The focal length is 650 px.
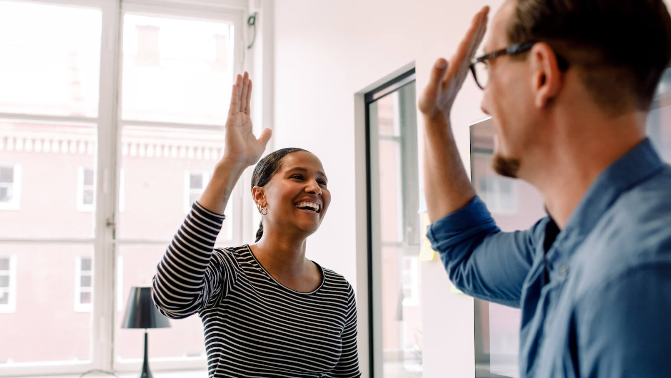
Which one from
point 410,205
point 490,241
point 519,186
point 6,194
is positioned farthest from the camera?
point 6,194

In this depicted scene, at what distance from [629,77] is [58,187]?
4245mm

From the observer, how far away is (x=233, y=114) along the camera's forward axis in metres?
1.43

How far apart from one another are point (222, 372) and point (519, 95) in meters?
1.08

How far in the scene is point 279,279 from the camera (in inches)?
66.9

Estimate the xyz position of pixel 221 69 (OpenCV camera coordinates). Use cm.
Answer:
(-86, -90, 485)

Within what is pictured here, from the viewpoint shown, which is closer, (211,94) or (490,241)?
(490,241)

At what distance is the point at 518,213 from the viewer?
1849 mm

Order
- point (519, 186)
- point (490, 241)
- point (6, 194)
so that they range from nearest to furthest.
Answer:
point (490, 241)
point (519, 186)
point (6, 194)

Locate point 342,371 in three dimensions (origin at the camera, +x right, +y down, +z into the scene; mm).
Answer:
(20, 492, 1773)

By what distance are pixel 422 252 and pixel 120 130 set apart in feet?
9.33

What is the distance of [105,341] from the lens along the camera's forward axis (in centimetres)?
428

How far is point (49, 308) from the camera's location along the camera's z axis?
166 inches

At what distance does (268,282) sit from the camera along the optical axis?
1.66 metres

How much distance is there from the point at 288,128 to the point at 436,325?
210 cm

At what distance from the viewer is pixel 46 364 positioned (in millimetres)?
4169

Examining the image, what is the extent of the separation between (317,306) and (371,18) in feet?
5.40

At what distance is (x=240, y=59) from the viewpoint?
190 inches

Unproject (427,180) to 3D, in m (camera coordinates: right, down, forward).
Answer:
(0.15, -0.01, 1.09)

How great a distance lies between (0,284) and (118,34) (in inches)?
73.6

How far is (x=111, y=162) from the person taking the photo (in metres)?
4.45

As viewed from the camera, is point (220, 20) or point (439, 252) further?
point (220, 20)

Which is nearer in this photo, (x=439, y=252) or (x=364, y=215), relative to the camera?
(x=439, y=252)
